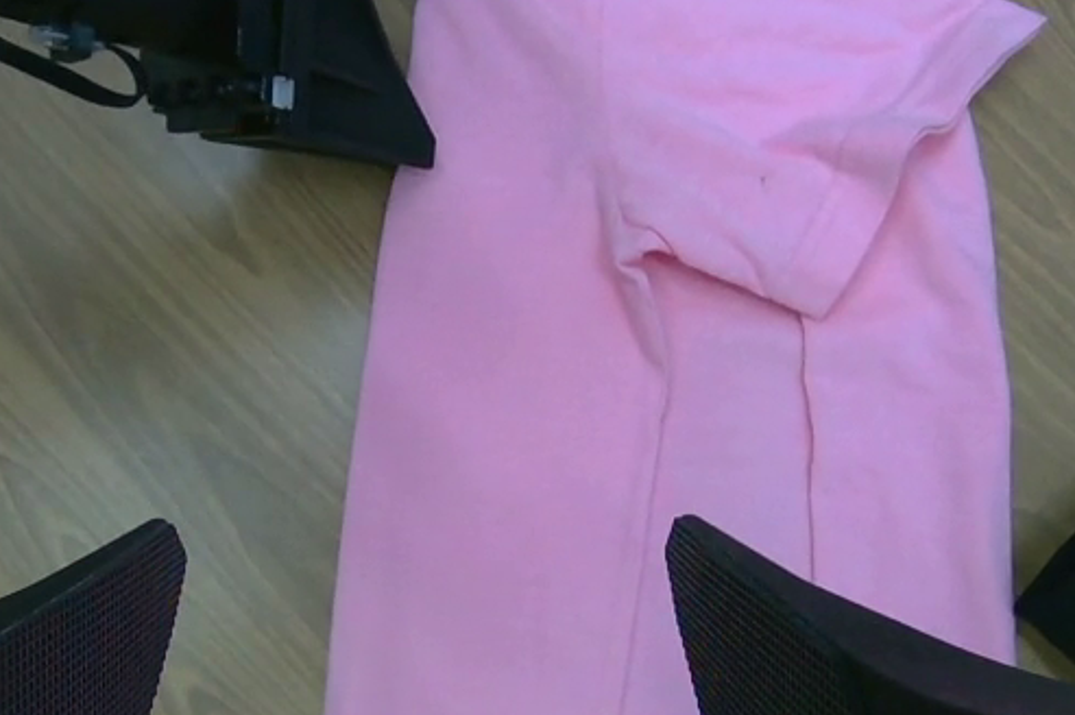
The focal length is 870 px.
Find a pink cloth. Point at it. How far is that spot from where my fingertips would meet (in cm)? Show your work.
Where the fingertips would meet: pixel (421, 538), depth: about 14.9 cm
Pink cloth: pixel (687, 269), depth: about 34.4 cm
Forward = object depth - fingertip depth = 34.4 - 14.9 = 19.5 cm
Right of the fingertips: about 10.0 cm
Down from the fingertips: about -8.2 cm
Distance = sqrt(forward^2 + right^2 + down^2) = sqrt(19.5^2 + 10.0^2 + (-8.2)^2) = 23.4 cm
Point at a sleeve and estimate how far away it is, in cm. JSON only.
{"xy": [792, 44], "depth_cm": 35.2}
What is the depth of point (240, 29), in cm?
24.7
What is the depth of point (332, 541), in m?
0.34
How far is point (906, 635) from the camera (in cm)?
9.3
